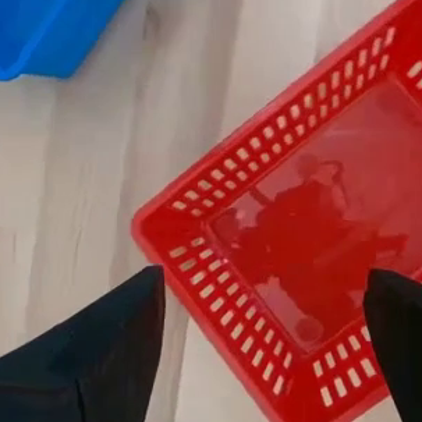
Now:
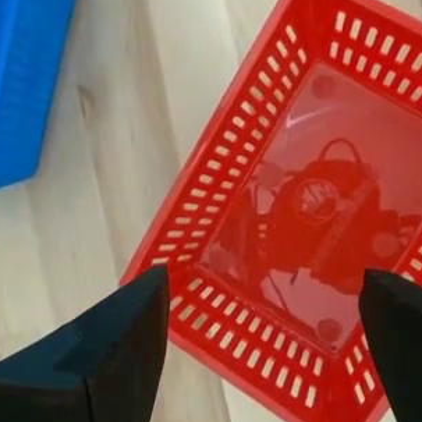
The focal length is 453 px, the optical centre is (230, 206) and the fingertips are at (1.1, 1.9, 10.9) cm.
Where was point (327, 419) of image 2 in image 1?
[290, 411]
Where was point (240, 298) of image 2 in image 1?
[233, 271]
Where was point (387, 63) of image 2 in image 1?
out of view
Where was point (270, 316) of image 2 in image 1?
[257, 298]
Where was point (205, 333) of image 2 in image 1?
[199, 291]
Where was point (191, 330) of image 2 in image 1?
[188, 283]
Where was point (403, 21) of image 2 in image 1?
out of view
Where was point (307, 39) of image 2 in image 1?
[396, 49]
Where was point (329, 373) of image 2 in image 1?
[296, 370]
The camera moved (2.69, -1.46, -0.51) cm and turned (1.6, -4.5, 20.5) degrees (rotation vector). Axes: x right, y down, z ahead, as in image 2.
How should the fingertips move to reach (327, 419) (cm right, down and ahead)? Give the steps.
In image 1: (290, 411)
Lens distortion: small
Corrected for the turn = (290, 411) rotated by (-1.6, 4.5, -20.5) degrees = (400, 389)
Disparity in x = 400 − 327 = 73 px
Pixels from centre = 400 − 230 = 170 px
Depth = (focal length × move right − pixels from centre × move ahead) ÷ disparity = (453 × 2.69 − 170 × (-0.51)) ÷ 73 = (1218.57 − (-86.7)) ÷ 73 = 1305.27 ÷ 73 = 17.9 cm
Right of the camera = (x − centre x) × depth ÷ focal length = (327 − 230) × 17.9 ÷ 453 = 3.8 cm
Down from the camera = (y − centre y) × depth ÷ focal length = (419 − 206) × 17.9 ÷ 453 = 8.4 cm
From the fingertips = (right, down, depth) − fingertips = (3.8, 8.4, 17.9) − (1.1, 1.9, 10.9) = (2.7, 6.5, 7.0) cm
Between the fingers? no
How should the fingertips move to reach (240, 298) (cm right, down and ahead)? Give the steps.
In image 1: (233, 271)
Lens distortion: small
Corrected for the turn = (233, 271) rotated by (-1.6, 4.5, -20.5) degrees = (293, 273)
Disparity in x = 293 − 240 = 53 px
Pixels from centre = 293 − 230 = 63 px
Depth = (focal length × move right − pixels from centre × move ahead) ÷ disparity = (453 × 2.69 − 63 × (-0.51)) ÷ 53 = (1218.57 − (-32.13)) ÷ 53 = 1250.7 ÷ 53 = 23.6 cm
Right of the camera = (x − centre x) × depth ÷ focal length = (240 − 230) × 23.6 ÷ 453 = 0.5 cm
Down from the camera = (y − centre y) × depth ÷ focal length = (298 − 206) × 23.6 ÷ 453 = 4.8 cm
From the fingertips = (right, down, depth) − fingertips = (0.5, 4.8, 23.6) − (1.1, 1.9, 10.9) = (-0.6, 2.9, 12.7) cm
Between the fingers? no
